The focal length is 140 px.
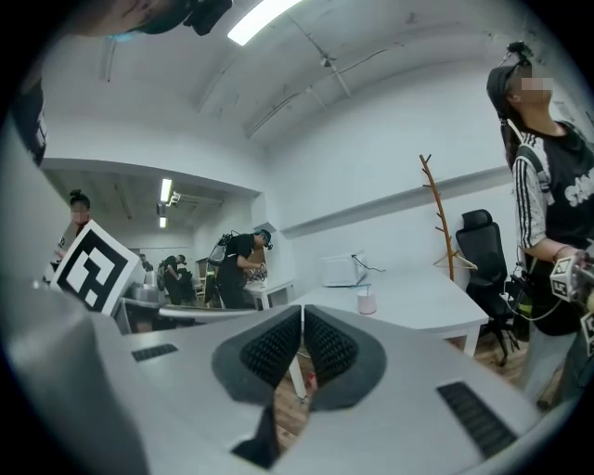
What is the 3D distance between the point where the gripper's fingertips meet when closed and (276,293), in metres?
2.24

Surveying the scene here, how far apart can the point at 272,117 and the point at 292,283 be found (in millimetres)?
2448

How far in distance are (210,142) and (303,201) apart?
1.56m

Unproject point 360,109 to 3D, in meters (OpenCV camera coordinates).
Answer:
(0.771, -1.616, 1.357)

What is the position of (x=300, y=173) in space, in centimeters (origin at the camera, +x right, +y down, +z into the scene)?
(-0.2, -88.5, 190.9)

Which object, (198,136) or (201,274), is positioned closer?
(198,136)

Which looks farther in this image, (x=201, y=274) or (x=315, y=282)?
(x=201, y=274)

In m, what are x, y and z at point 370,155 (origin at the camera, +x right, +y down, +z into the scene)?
(0.779, -0.892, 1.337)

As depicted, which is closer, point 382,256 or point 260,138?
point 382,256

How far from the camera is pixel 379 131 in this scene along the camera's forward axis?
1256 millimetres

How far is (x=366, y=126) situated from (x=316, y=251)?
5.674ft

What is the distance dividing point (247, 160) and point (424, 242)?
2579 millimetres

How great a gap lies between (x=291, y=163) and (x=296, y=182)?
34.9 cm

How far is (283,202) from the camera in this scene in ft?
6.83

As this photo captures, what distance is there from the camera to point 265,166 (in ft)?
7.51

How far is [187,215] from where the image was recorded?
14.416 ft

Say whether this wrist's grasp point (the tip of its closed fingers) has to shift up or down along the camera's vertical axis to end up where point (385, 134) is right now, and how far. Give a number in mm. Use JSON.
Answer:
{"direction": "up", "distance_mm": 1173}

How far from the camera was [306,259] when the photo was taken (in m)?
2.00

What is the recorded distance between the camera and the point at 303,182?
1865 mm

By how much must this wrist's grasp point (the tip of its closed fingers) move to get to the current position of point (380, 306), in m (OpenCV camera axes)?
(0.399, 0.292, 0.479)

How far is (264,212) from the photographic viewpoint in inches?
80.53

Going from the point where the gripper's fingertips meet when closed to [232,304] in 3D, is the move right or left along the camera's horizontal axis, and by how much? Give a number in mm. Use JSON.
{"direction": "left", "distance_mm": 736}

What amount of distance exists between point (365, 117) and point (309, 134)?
0.82m

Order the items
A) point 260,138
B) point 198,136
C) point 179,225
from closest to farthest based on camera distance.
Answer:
point 198,136 → point 260,138 → point 179,225

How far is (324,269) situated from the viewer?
1.15m

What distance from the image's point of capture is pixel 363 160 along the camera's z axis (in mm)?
1388

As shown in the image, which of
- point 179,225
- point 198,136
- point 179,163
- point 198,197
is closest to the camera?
point 179,163
